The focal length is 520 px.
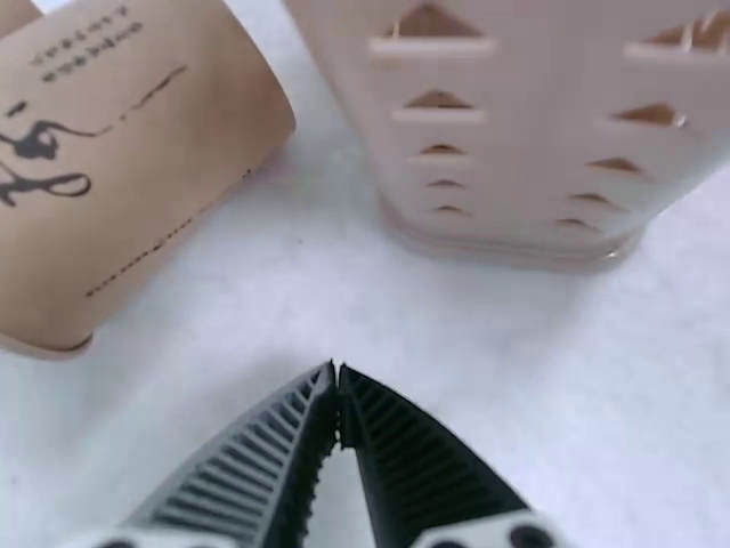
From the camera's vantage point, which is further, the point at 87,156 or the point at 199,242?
the point at 199,242

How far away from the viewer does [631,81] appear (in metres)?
0.09

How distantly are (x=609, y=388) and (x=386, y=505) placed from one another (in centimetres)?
10.5

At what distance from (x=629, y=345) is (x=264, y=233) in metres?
0.13

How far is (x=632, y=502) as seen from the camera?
0.503ft

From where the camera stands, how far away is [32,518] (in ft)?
0.61

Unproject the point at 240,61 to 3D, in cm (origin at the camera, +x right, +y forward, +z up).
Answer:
(-3.2, 14.9, 5.9)

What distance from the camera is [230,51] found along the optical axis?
0.15 metres

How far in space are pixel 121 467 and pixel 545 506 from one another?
0.14 meters

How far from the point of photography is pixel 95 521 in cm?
18.0

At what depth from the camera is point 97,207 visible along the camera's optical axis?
143mm

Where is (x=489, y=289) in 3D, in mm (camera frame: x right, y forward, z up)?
(47, 179, -7)

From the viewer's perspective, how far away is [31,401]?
19.3cm

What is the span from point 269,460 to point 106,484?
117mm

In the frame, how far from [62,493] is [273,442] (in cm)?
12.8

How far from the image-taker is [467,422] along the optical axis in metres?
0.17

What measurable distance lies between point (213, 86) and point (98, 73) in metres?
0.03

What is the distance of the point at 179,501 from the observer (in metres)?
0.09

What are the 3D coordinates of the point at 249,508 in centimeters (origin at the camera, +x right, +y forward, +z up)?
(-1.7, 8.8, -4.1)
